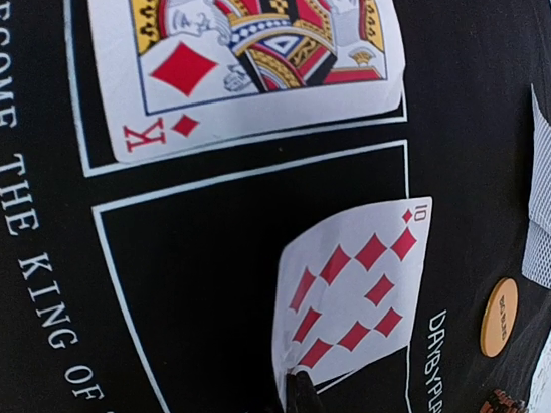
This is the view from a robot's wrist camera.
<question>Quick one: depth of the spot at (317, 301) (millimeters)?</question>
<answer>90</answer>
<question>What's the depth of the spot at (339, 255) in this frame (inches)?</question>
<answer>3.6</answer>
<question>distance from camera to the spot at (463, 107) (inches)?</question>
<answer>4.9</answer>
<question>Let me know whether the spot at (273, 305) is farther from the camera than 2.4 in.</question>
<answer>Yes</answer>
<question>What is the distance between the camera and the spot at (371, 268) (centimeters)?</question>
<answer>9.9</answer>
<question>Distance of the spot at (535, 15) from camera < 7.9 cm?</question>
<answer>No</answer>
